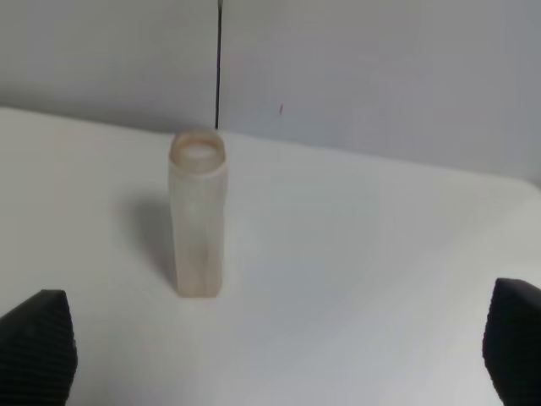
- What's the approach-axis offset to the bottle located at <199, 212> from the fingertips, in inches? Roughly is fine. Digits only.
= 9
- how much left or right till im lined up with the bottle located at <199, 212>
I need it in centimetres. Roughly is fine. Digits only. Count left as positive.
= +5
